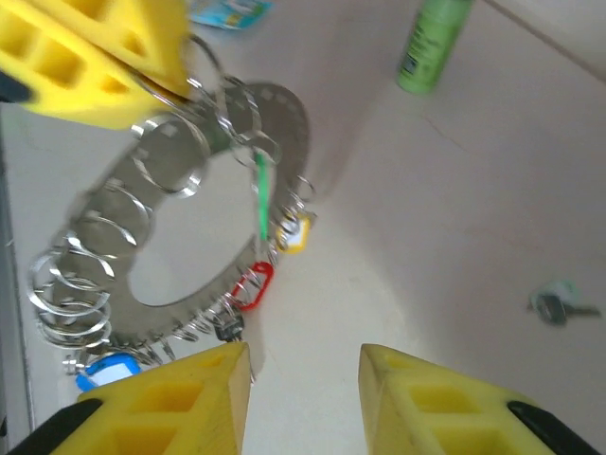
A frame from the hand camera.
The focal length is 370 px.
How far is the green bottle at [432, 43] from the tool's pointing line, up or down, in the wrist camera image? up by 7.1 cm
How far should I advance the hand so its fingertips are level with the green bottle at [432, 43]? 37.0 cm
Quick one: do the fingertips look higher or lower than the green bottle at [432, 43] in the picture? lower
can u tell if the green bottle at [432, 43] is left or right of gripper right
